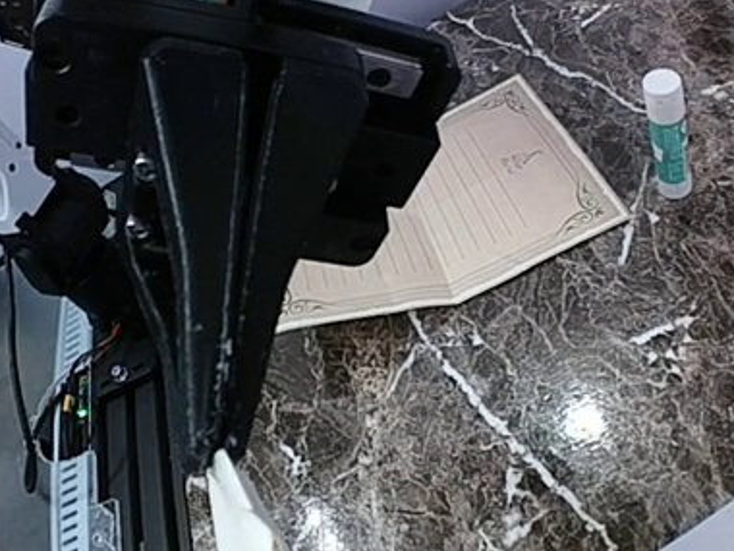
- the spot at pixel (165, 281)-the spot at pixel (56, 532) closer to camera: The spot at pixel (165, 281).
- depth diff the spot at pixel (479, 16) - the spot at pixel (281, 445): 19.3 cm.
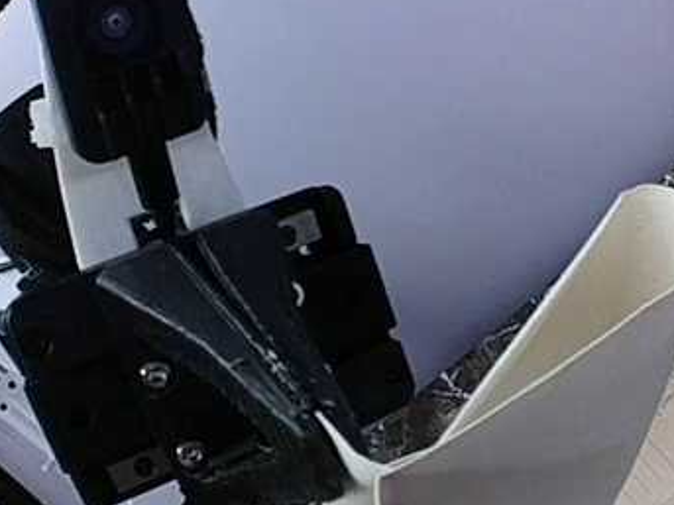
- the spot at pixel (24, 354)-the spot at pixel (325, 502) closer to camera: The spot at pixel (325, 502).
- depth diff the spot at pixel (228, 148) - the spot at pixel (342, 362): 45.2 cm.
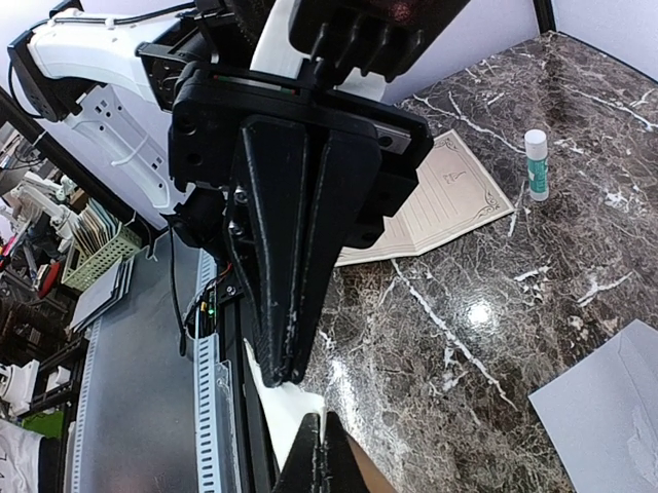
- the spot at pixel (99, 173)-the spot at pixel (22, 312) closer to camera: The spot at pixel (99, 173).
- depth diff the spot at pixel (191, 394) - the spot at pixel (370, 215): 28.1 cm.
